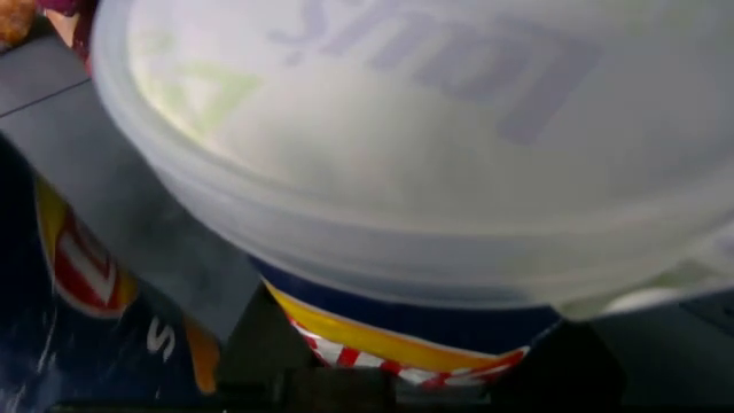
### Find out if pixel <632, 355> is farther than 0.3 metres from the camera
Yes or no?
no

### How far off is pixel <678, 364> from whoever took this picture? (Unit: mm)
That's 205 millimetres.

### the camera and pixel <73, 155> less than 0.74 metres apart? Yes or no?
yes

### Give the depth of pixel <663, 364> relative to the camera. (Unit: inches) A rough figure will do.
8 inches from the camera.

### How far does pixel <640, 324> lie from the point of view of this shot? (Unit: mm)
I'd say 218 millimetres.

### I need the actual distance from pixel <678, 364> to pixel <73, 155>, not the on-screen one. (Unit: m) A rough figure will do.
0.48 metres

